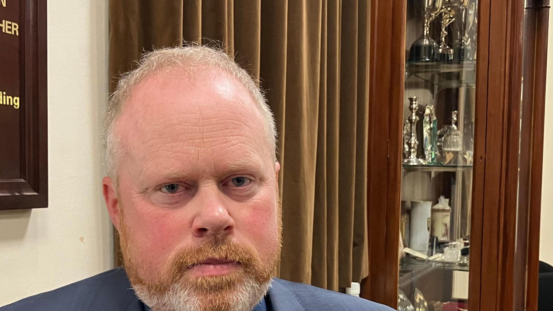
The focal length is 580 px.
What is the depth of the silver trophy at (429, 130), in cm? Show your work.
Endpoints: (430, 104), (430, 164)
True size ≈ 25.4 cm
Apparent size = 164 − 104 = 60 px
Depth = focal length × true size ÷ apparent size = 580 × 25.4 ÷ 60 = 245.5 cm
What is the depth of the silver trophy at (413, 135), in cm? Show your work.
Endpoints: (413, 96), (413, 165)
True size ≈ 28.5 cm
Apparent size = 165 − 96 = 69 px
Depth = focal length × true size ÷ apparent size = 580 × 28.5 ÷ 69 = 239.6 cm
